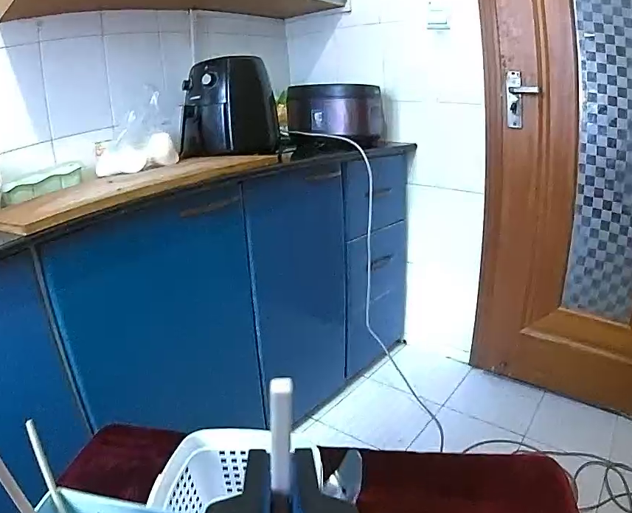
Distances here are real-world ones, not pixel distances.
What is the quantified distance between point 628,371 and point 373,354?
0.922 m

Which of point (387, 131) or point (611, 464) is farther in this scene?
point (387, 131)

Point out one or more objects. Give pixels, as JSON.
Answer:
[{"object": "white stick-like utensil", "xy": [281, 426]}]

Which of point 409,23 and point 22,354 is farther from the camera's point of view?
point 409,23

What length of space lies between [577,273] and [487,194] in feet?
1.235

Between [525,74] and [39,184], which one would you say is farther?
[525,74]

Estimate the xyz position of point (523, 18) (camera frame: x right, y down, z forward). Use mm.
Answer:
(624, -746, 1130)

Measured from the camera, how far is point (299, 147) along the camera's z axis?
4.275ft

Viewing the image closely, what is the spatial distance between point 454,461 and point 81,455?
0.444 meters

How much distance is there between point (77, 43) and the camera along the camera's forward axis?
3.506 feet

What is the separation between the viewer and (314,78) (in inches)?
66.82

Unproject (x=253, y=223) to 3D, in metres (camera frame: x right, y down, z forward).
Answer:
(-0.141, -0.076, 1.028)

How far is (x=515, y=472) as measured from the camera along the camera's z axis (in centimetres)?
41.2

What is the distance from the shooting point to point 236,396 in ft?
3.508

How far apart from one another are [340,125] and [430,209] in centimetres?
44.4

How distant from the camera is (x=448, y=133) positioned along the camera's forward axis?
1452 millimetres

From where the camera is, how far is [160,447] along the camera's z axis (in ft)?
1.562

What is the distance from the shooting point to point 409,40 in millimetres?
1424
